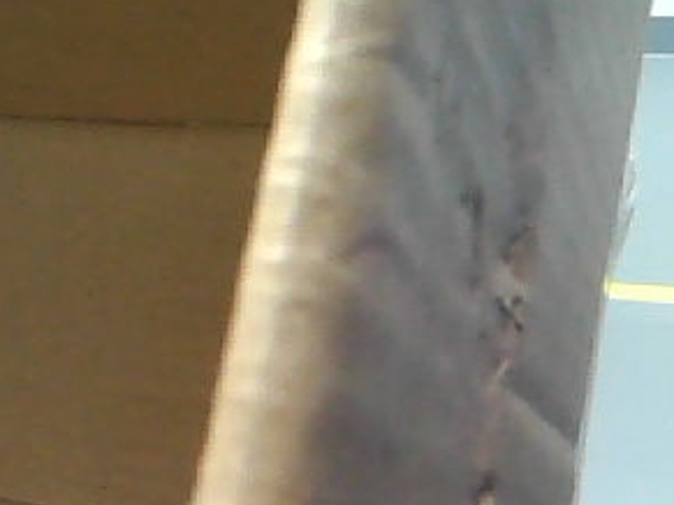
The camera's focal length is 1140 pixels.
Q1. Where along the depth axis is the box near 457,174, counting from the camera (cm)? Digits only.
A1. 11.2

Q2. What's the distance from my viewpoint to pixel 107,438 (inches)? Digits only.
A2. 13.7

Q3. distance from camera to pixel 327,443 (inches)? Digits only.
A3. 3.3

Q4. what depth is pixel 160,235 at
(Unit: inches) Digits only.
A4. 14.3

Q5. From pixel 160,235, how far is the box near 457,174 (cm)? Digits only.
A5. 25.9

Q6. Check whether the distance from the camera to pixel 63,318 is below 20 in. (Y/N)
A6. Y

